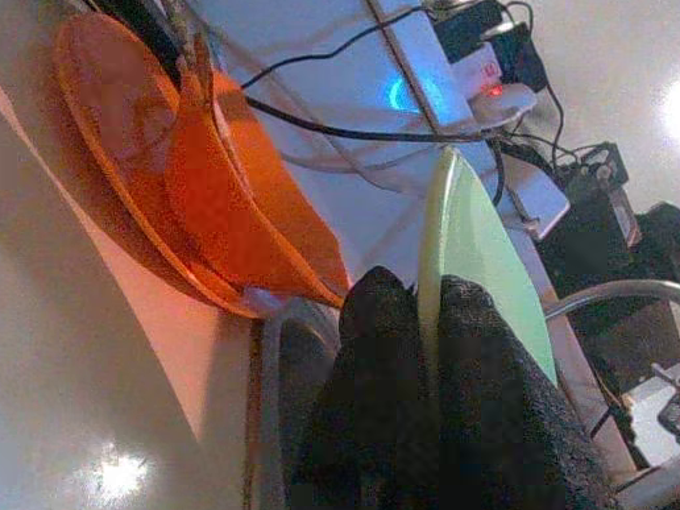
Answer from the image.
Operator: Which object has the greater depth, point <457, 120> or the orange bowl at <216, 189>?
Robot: The more distant is point <457, 120>.
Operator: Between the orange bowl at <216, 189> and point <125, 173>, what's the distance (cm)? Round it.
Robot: ~4cm
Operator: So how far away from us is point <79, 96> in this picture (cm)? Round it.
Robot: Around 24cm.
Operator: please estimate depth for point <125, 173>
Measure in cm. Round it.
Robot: It's about 24cm away.
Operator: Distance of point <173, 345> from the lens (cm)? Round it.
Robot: The depth is 21cm.
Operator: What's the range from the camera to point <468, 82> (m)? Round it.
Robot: 0.52m or so.
